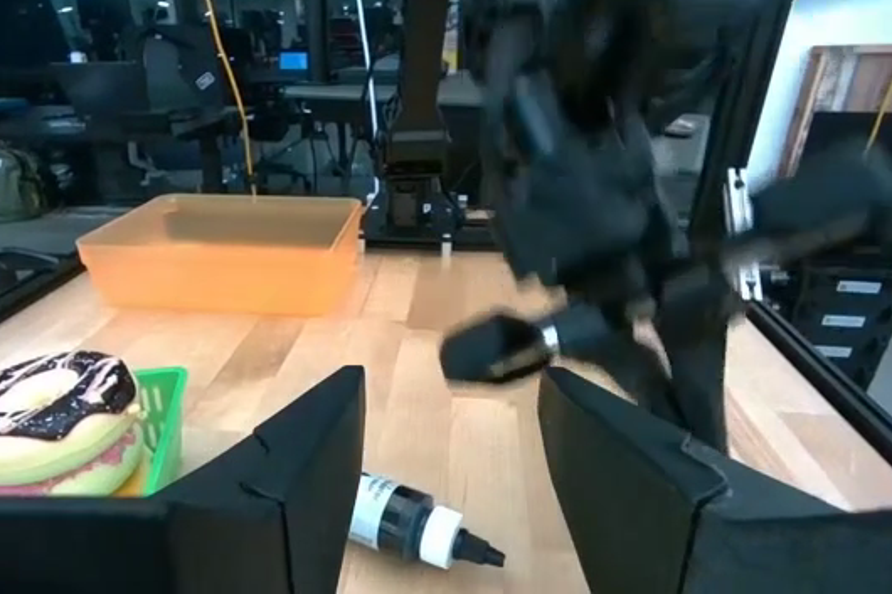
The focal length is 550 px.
which direction should the robot hand go, and how much, to face the doughnut at pixel [42, 436] straight on
Approximately 16.9 centimeters left and 8.4 centimeters down.
Forward distance along the gripper's axis, fingertips to the doughnut at pixel [42, 436]?
About 10.6 centimeters along the axis.
